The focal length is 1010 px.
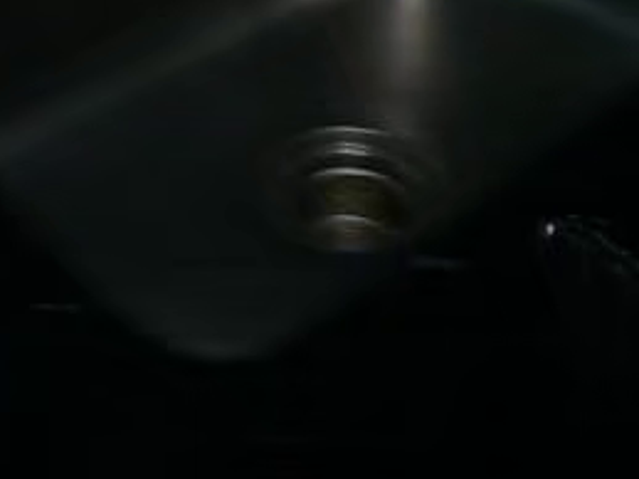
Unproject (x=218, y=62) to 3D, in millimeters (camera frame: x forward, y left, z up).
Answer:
(655, 67, 118)

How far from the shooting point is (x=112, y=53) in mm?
616

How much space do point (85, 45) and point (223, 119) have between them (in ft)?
0.320

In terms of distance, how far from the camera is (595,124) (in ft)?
0.682

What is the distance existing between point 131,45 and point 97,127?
6.1cm

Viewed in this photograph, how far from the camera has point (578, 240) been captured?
0.360ft

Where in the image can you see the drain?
(358,186)

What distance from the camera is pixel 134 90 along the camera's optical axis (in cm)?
62.7

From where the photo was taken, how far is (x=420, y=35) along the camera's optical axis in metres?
0.689

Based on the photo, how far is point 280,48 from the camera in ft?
2.207

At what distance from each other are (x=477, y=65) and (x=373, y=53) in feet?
0.223

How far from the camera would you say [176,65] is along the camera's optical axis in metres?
0.644

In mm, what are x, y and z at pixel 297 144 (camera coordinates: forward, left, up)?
(619, 14, 60)

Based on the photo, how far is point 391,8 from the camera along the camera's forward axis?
70.5cm

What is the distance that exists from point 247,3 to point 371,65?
0.094 metres
